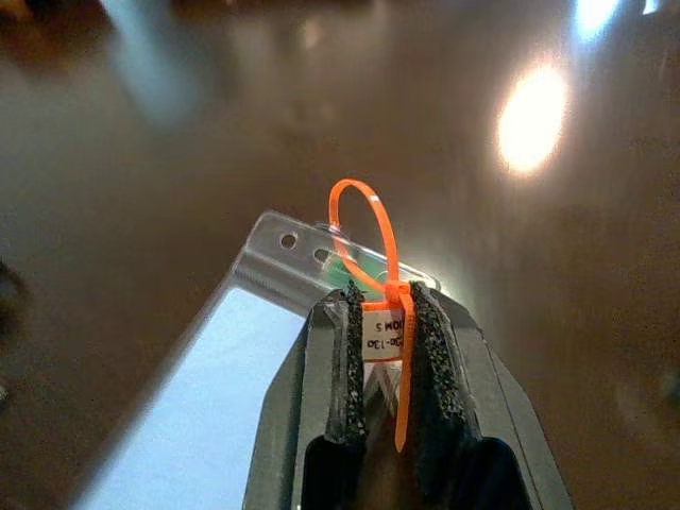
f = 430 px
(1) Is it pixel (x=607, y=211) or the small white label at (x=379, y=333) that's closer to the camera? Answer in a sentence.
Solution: Depth-wise, of pixel (x=607, y=211) and the small white label at (x=379, y=333), the nearer is the small white label at (x=379, y=333).
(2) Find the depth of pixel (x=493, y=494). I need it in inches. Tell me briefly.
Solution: Along the camera's viewing axis, pixel (x=493, y=494) is 2.7 in out.
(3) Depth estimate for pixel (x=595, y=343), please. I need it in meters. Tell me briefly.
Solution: Along the camera's viewing axis, pixel (x=595, y=343) is 0.126 m out.
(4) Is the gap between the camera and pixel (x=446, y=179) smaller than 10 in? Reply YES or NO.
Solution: YES
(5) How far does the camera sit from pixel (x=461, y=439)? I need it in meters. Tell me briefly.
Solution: Pixel (x=461, y=439) is at a depth of 0.067 m.
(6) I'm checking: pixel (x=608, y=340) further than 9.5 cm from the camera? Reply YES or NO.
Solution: YES
